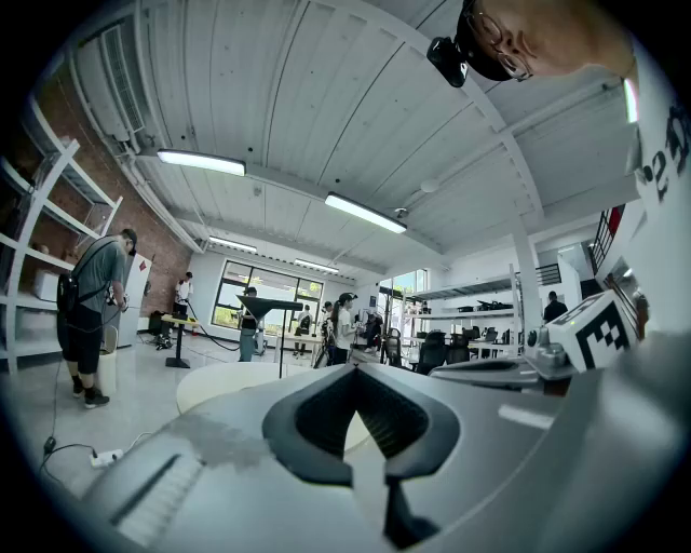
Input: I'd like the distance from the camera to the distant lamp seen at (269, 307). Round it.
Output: Approximately 24 in.
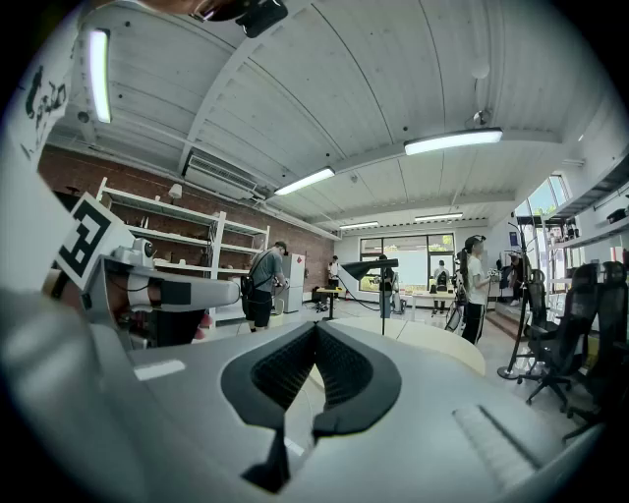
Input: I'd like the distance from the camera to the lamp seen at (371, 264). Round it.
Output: Approximately 26 in.
